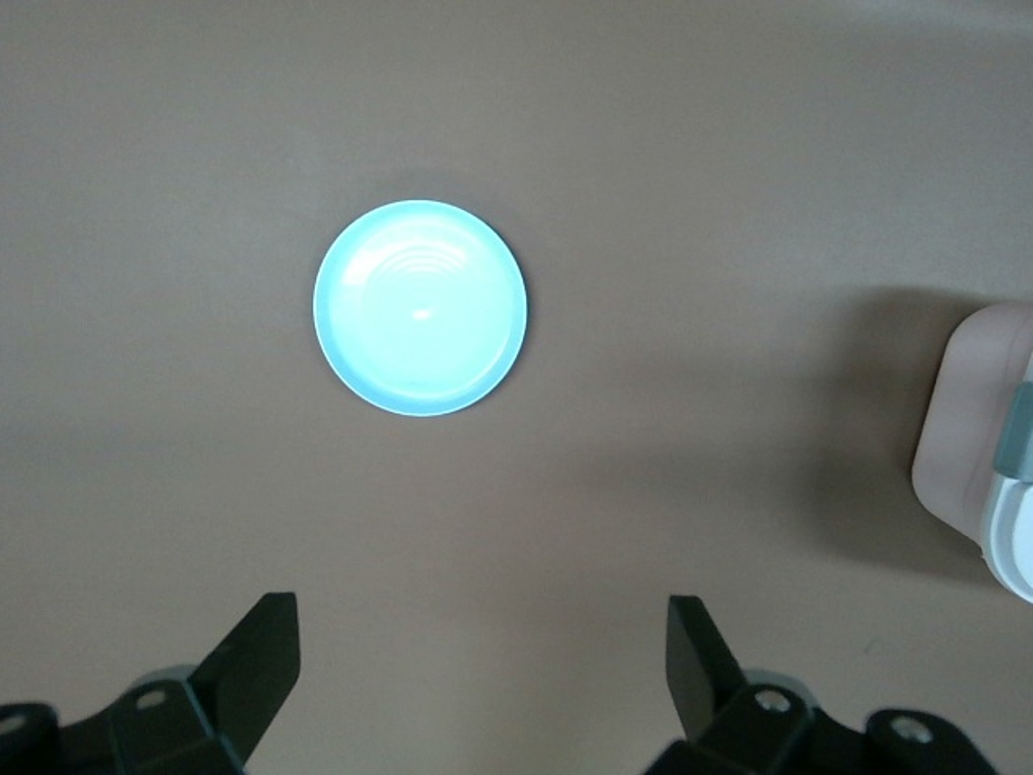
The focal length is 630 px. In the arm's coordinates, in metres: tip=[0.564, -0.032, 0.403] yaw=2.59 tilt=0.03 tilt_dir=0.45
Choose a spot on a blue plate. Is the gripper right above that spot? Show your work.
Blue plate: at (422, 297)
Going straight down, the gripper lands at: (517, 412)
Offset right in the picture ≈ -0.083 m
Offset up in the picture ≈ 0.104 m
Picture right, in the arm's axes = (cos(yaw), sin(yaw)) = (cos(2.59), sin(2.59)) = (-0.852, 0.524)
Picture up, in the arm's axes = (-sin(yaw), cos(yaw)) = (-0.524, -0.852)
Move = offset right · picture right + offset up · picture up = -0.083 · (-0.852, 0.524) + 0.104 · (-0.524, -0.852) = (0.016, -0.132) m
Goal = tip + move = (0.564, -0.032) + (0.016, -0.132) = (0.580, -0.164) m
Distance to move = √(0.016² + (-0.132)²) = 0.133 m
Lined up (within 0.02 m)? 0.133 ≥ 0.02, so no
